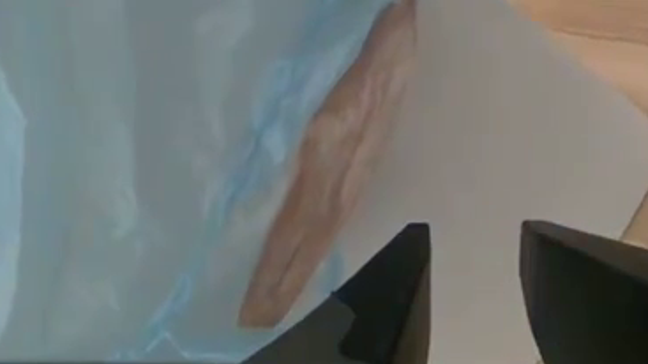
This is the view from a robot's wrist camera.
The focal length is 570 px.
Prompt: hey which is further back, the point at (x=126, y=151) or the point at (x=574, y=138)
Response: point at (x=574, y=138)

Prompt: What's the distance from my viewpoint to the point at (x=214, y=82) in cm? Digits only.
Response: 13.5

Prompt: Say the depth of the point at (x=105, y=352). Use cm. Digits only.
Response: 14.2

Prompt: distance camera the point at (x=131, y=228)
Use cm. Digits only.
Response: 13.8

